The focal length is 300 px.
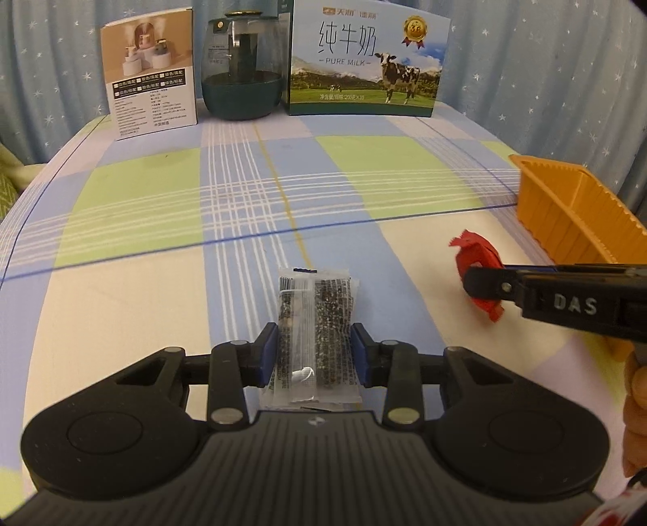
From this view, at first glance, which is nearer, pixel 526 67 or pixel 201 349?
pixel 201 349

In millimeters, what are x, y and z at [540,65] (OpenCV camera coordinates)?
(599, -511, 515)

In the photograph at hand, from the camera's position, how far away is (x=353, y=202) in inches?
10.99

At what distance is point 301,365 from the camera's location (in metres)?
0.139

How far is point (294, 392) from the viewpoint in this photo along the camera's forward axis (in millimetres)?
133

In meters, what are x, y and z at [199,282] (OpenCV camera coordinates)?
(-0.081, 0.018, 0.200)

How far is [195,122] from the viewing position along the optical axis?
38.8cm

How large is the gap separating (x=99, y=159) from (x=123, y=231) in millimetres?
185

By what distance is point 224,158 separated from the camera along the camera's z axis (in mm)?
318

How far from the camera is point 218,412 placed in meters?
0.061

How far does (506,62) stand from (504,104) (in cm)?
12.3

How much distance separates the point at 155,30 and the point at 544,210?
20.15 inches

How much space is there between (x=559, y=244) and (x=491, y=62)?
0.606 metres

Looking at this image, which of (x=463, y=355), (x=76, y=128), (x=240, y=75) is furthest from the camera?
(x=76, y=128)

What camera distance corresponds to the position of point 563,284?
0.093 m

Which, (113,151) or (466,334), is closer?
(466,334)

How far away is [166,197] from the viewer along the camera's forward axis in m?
0.263

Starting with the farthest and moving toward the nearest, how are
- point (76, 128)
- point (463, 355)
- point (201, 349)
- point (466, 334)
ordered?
point (76, 128) > point (466, 334) > point (201, 349) > point (463, 355)

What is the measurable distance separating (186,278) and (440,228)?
222mm

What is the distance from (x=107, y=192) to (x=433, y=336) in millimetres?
336

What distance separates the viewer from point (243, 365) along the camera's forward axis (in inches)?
3.67

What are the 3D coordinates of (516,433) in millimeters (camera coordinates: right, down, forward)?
(43, 38, 46)

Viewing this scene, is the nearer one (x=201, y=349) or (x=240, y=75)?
(x=201, y=349)
